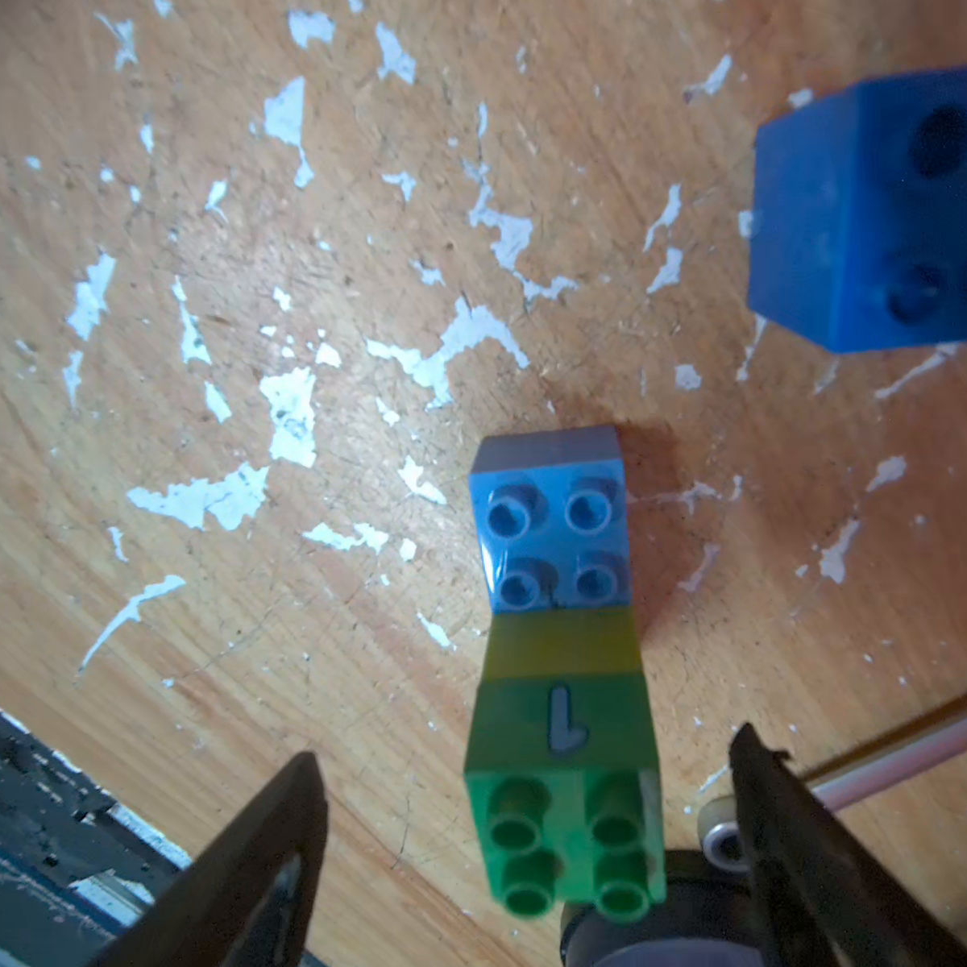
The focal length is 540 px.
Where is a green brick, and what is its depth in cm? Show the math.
Pixel: (559, 750)
Opposite edges: (472, 803), (661, 795)
Size in the image = sqrt((661 - 472)**2 + (803 - 795)**2) = 189 px
Actual size ~ 3.0 cm
Distance from the camera = focal length * actual size / size in the image = 540 * 3.0 / 189 = 8.6 cm
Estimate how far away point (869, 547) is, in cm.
13.1
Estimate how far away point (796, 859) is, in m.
0.077
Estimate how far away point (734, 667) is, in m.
0.147
